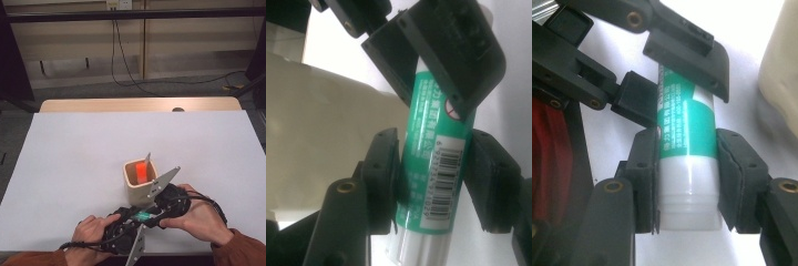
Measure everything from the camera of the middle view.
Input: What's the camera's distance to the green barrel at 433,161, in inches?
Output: 2.9 inches
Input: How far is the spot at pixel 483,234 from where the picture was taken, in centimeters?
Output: 12.9 centimeters
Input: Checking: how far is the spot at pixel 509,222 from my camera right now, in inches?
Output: 2.8 inches
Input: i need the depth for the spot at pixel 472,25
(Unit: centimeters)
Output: 7.4 centimeters
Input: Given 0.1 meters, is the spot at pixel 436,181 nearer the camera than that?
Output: yes
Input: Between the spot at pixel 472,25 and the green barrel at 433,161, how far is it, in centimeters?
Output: 4.4 centimeters
